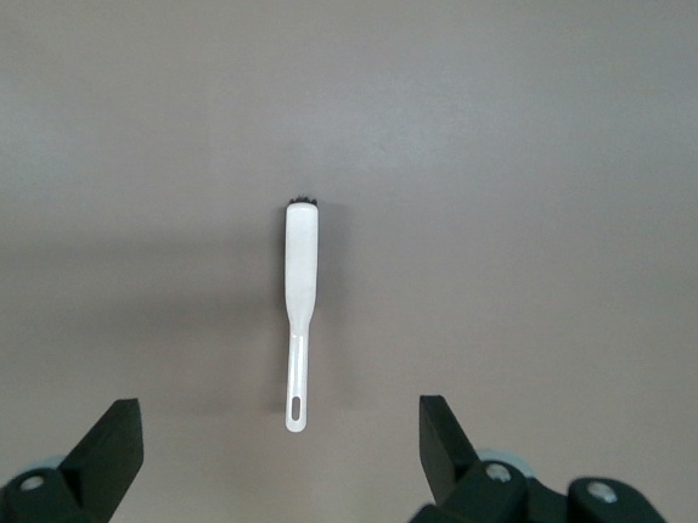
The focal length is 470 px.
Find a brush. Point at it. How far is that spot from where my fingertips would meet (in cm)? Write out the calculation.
Where the fingertips would meet: pixel (280, 404), depth ≈ 16.4 cm
Brush: pixel (300, 291), depth ≈ 57.6 cm
Ahead = object depth − fingertip depth = 57.6 − 16.4 = 41.2 cm
Right of the fingertips ≈ -0.2 cm
Down from the fingertips ≈ 1.1 cm
Straight-line distance = √(ahead² + right² + down²) = √(41.2² + (-0.2)² + 1.1²) = 41.2 cm
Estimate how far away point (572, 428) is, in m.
0.644
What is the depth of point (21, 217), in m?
0.618
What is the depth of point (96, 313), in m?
0.632
